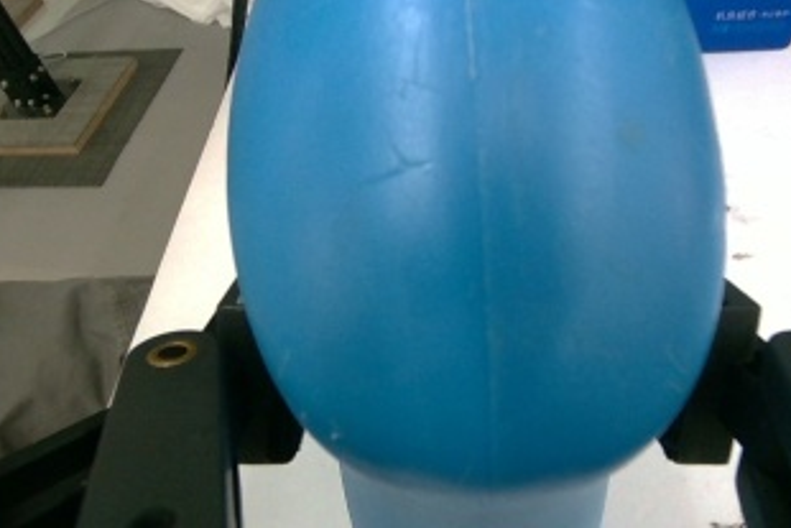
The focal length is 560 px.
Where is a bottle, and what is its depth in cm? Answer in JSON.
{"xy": [470, 200], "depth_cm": 5.3}
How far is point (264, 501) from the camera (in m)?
0.206
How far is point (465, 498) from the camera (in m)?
0.062
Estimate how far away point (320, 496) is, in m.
0.206
